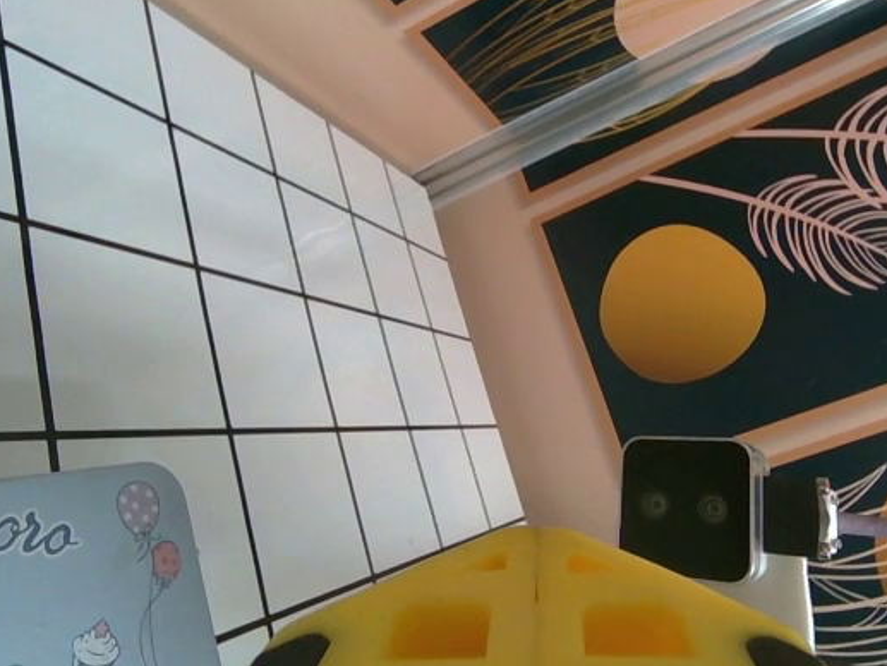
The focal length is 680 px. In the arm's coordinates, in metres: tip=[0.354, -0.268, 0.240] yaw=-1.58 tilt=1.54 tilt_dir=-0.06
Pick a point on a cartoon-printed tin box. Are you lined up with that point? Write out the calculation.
Cartoon-printed tin box: at (96, 630)
Where the gripper would land, going straight down: left of the picture
Error right in the picture ≈ 0.030 m
Error up in the picture ≈ 0.054 m
Picture right, in the arm's axes = (cos(yaw), sin(yaw)) = (cos(-1.58), sin(-1.58)) = (-0.009, -1.000)
Picture up, in the arm's axes = (-sin(yaw), cos(yaw)) = (1.000, -0.009)
Move = error right · picture right + error up · picture up = 0.030 · (-0.009, -1.000) + 0.054 · (1.000, -0.009) = (0.054, -0.030) m
Target = tip + move = (0.354, -0.268) + (0.054, -0.030) = (0.408, -0.298) m
Length of the move = √(0.054² + (-0.030)²) = 0.062 m
Lined up (within 0.02 m)? 0.062 ≥ 0.02, so no
